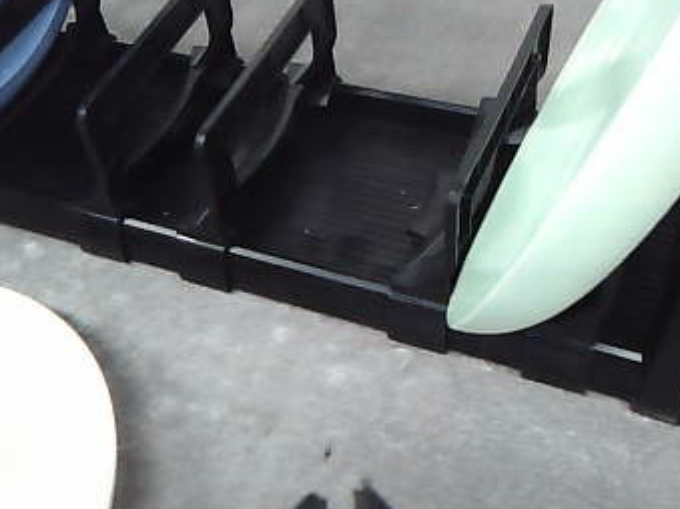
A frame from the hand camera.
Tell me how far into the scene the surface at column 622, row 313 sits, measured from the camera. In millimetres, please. About 300 mm.
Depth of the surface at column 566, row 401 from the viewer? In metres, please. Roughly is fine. Roughly 0.31 m.
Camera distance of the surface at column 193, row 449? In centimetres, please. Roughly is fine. It's about 32 cm away.
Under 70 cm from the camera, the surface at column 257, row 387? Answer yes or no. Yes
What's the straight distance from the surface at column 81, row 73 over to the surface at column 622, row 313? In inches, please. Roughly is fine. Somewhere around 11 in.
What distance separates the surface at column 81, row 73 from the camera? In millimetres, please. About 442 mm from the camera.
